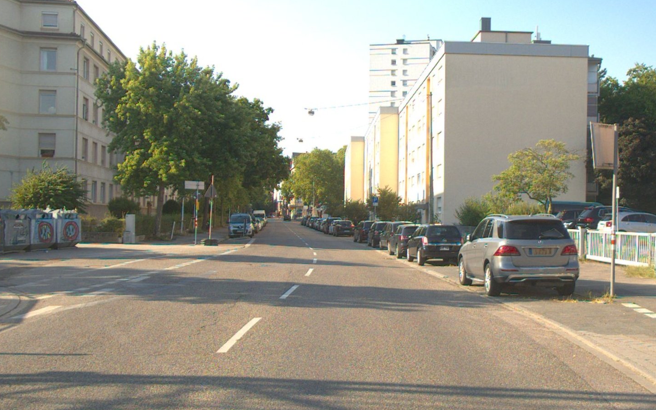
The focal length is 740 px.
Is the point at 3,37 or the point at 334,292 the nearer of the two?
the point at 334,292

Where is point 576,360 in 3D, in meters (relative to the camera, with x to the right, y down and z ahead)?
(2.85, 1.70, 8.32)

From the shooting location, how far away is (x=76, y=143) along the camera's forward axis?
5557 centimetres

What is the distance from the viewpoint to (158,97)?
44.0 m

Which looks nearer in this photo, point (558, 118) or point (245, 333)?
point (245, 333)

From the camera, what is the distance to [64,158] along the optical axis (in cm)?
5530

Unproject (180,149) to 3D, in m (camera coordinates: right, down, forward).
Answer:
(-8.41, -3.05, 42.68)

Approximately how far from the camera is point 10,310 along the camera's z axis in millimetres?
12609

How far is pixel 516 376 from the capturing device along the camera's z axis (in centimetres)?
736

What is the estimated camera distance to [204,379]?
7.12 meters

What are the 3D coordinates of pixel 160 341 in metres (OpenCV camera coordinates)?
(-2.09, 1.63, 9.37)

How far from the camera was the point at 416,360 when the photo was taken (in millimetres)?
8101

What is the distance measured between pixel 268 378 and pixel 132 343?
9.19 ft

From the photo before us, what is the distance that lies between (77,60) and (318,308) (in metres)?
47.9

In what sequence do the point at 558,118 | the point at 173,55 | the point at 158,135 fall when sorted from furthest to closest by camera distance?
the point at 558,118 → the point at 173,55 → the point at 158,135

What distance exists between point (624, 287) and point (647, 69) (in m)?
55.9

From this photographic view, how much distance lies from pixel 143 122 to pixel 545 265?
3200 centimetres

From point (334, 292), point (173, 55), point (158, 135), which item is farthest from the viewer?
point (173, 55)

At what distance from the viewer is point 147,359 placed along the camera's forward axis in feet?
26.6

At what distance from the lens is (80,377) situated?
7176mm

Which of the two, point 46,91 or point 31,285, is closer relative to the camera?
point 31,285

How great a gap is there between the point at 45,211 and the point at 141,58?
13.0 metres

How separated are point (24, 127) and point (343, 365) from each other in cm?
5279
